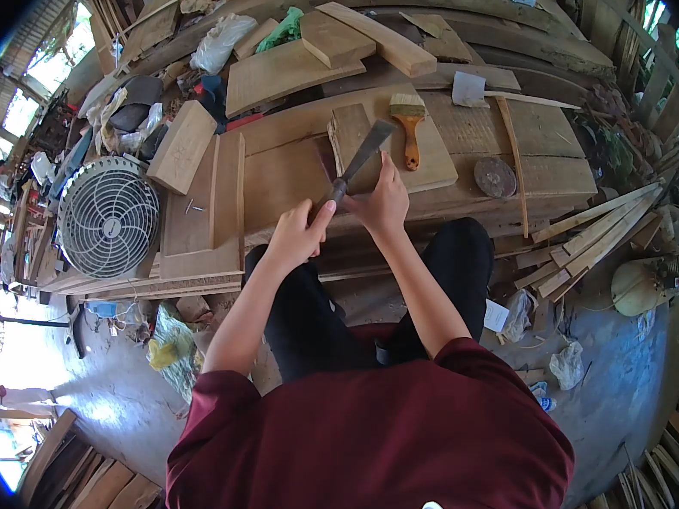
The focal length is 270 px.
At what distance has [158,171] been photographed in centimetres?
36.8

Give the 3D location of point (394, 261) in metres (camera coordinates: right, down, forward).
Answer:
(0.086, 0.011, 0.410)

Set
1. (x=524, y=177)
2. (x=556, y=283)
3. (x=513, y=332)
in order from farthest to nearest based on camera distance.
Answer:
1. (x=513, y=332)
2. (x=556, y=283)
3. (x=524, y=177)

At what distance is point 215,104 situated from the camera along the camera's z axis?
546 mm

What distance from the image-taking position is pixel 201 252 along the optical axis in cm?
43.1

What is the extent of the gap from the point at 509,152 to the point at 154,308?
169.0 cm

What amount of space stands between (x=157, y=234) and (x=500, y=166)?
2.569ft

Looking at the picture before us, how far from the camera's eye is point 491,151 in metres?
0.476

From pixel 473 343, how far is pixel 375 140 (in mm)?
343

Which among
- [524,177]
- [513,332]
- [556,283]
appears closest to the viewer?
[524,177]

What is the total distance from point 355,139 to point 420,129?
5.60 inches

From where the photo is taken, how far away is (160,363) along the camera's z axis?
3.477ft

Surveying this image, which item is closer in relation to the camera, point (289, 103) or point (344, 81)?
point (344, 81)

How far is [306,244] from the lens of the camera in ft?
1.207

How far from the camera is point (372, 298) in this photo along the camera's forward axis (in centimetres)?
110.0

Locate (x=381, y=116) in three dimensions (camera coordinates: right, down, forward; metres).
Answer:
(0.085, -0.284, 0.485)

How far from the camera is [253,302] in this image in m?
0.363

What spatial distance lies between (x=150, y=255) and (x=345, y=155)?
20.54 inches

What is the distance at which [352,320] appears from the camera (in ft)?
3.521

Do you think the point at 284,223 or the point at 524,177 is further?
the point at 524,177

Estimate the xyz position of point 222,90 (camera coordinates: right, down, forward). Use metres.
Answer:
(-0.309, -0.432, 0.546)

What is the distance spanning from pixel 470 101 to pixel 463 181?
249 millimetres
